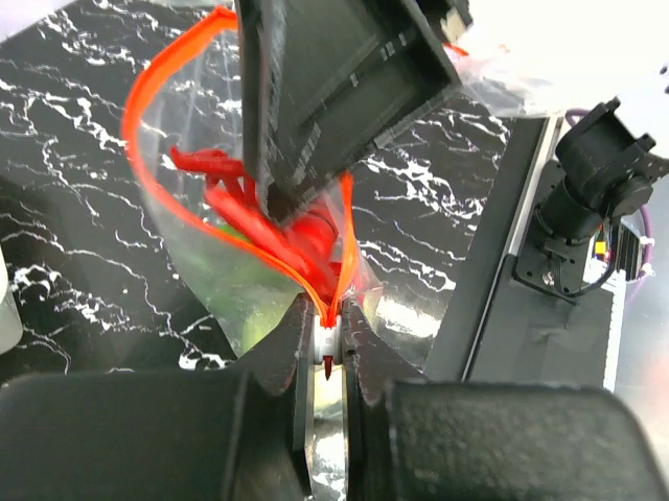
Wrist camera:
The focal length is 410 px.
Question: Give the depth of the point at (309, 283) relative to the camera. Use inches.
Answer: 5.6 inches.

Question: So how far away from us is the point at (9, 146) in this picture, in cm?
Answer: 47.5 centimeters.

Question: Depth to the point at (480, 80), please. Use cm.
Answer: 51.4 centimeters.

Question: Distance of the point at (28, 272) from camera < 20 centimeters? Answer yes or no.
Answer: No.

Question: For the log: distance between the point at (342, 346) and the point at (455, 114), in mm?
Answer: 534 millimeters.

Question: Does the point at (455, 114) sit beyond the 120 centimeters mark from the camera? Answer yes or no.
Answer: No.

